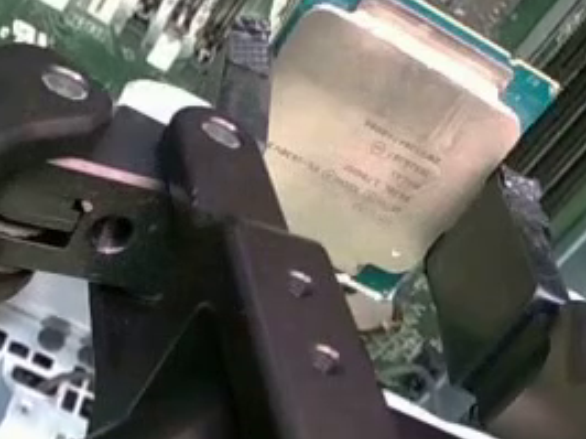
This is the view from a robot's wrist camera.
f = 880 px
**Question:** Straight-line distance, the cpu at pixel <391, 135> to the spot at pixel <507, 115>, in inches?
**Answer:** 0.8 in

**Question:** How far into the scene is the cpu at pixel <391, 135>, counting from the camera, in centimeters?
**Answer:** 14.4 cm

